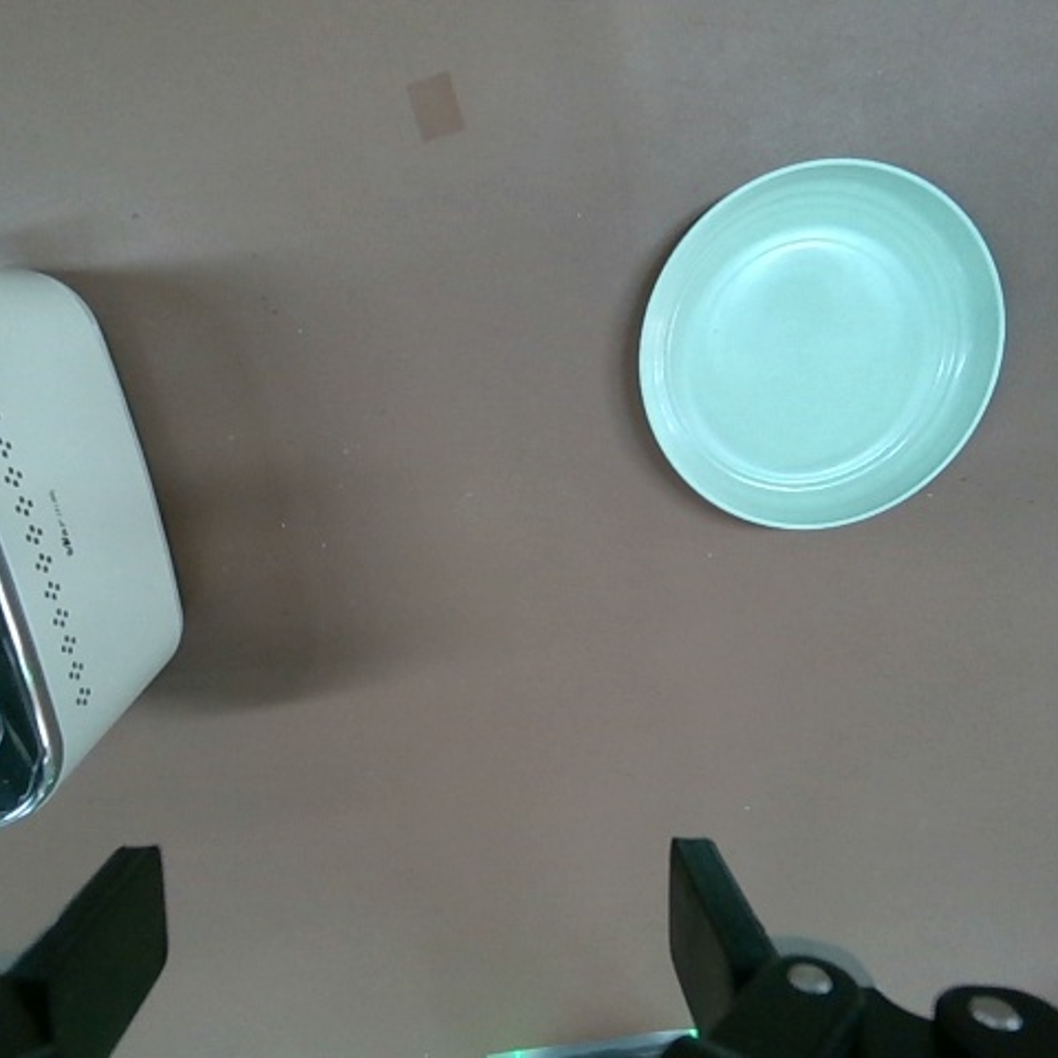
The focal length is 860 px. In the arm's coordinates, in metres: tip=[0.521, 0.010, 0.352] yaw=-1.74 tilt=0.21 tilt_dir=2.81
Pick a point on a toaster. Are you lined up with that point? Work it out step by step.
Toaster: at (54, 508)
Where the gripper would land: (478, 467)
Gap right in the image ~ -0.191 m
Gap up in the image ~ 0.012 m, after correcting for the viewing angle (in raw pixels, the point is below the landing spot)
Image right, in the arm's axes = (cos(yaw), sin(yaw)) = (cos(-1.74), sin(-1.74)) = (-0.168, -0.986)
Image up, in the arm's axes = (-sin(yaw), cos(yaw)) = (0.986, -0.168)
Move = gap right * image right + gap up * image up = -0.191 * (-0.168, -0.986) + 0.012 * (0.986, -0.168) = (0.044, 0.186) m
New position = tip + move = (0.521, 0.010) + (0.044, 0.186) = (0.565, 0.196) m
Length of the move = sqrt(0.044**2 + 0.186**2) = 0.191 m
Lined up (within 0.02 m)? 0.191 >= 0.02, so no
